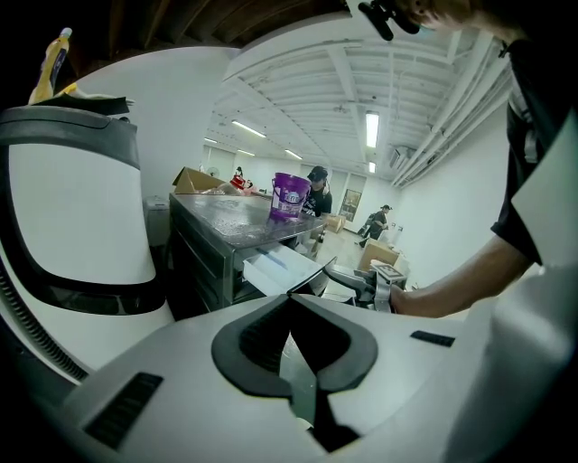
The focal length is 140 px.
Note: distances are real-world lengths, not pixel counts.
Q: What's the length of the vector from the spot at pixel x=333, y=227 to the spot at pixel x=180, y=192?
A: 4.70 m.
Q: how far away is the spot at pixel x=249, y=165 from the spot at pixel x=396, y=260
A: 5.42 m.
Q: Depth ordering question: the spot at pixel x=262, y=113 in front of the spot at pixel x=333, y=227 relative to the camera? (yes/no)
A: Yes.
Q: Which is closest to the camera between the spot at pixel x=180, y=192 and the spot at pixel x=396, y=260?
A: The spot at pixel x=180, y=192.
